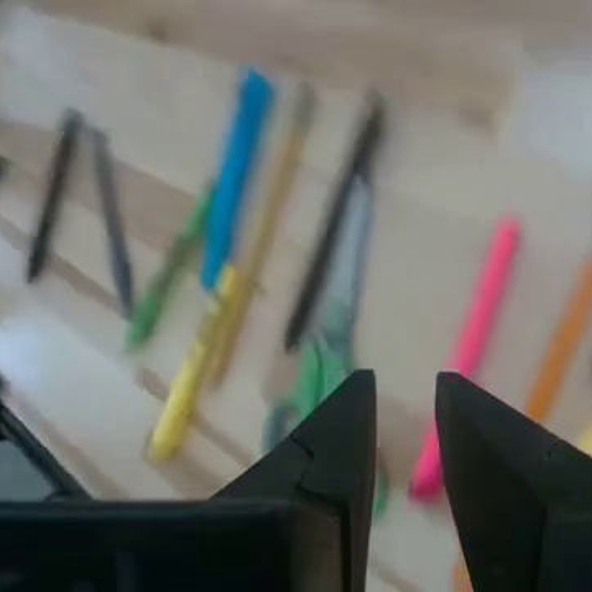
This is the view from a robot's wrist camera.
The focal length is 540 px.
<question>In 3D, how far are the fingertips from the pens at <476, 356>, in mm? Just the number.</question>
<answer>148</answer>
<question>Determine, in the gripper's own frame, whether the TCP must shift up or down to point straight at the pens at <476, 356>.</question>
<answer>down</answer>
